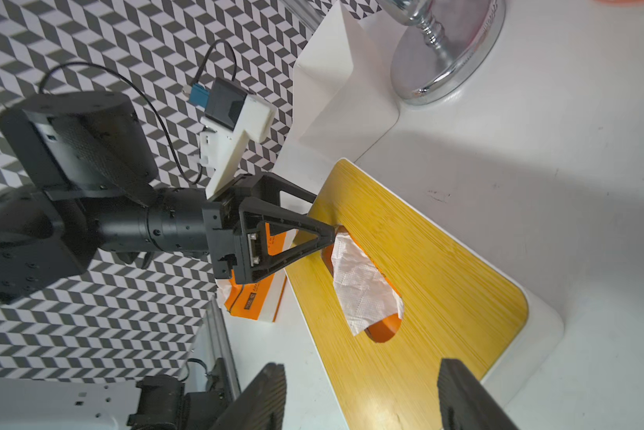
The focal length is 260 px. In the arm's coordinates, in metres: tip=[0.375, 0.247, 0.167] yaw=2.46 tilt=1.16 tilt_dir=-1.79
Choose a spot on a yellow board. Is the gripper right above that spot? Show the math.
Yellow board: at (465, 315)
Spot straight below the gripper: (429, 370)
Error right in the picture ≈ 0.024 m
Error up in the picture ≈ 0.023 m
Picture right, in the arm's axes = (cos(yaw), sin(yaw)) = (cos(2.46), sin(2.46)) = (-0.777, 0.630)
Picture up, in the arm's axes = (-sin(yaw), cos(yaw)) = (-0.630, -0.777)
Move = error right × picture right + error up × picture up = 0.024 × (-0.777, 0.630) + 0.023 × (-0.630, -0.777) = (-0.033, -0.003) m
New position = tip + move = (0.375, 0.247) + (-0.033, -0.003) = (0.342, 0.244) m
Length of the move = √((-0.033)² + (-0.003)²) = 0.033 m
Lined up (within 0.02 m)? 0.033 ≥ 0.02, so no
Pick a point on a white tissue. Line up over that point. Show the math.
White tissue: at (371, 301)
Spot straight below the gripper: (429, 370)
Error right in the picture ≈ -0.038 m
Error up in the picture ≈ 0.039 m
Picture right, in the arm's axes = (cos(yaw), sin(yaw)) = (cos(2.46), sin(2.46)) = (-0.777, 0.630)
Picture up, in the arm's axes = (-sin(yaw), cos(yaw)) = (-0.630, -0.777)
Move = error right × picture right + error up × picture up = -0.038 × (-0.777, 0.630) + 0.039 × (-0.630, -0.777) = (0.005, -0.054) m
New position = tip + move = (0.375, 0.247) + (0.005, -0.054) = (0.380, 0.193) m
Length of the move = √(0.005² + (-0.054)²) = 0.054 m
Already lined up (within 0.02 m)? 0.054 ≥ 0.02, so no
